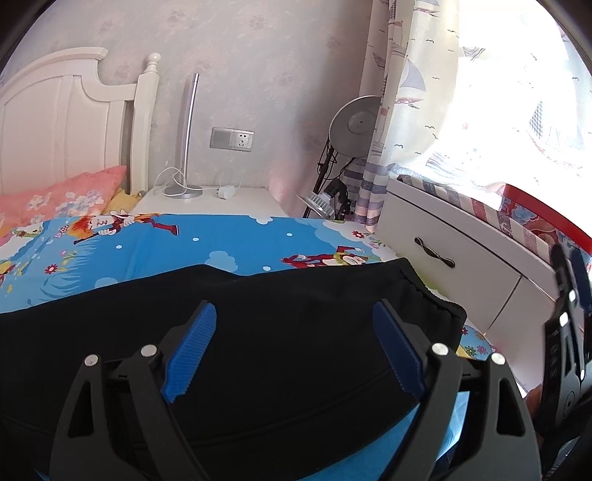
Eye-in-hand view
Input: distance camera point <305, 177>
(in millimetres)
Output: 1025
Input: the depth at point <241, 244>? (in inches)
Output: 17.1
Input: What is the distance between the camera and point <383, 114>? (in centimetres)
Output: 59.4
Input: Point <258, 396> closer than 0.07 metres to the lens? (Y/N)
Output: N.
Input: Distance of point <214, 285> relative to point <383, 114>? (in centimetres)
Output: 67.7
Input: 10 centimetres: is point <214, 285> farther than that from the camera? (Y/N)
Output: Y.
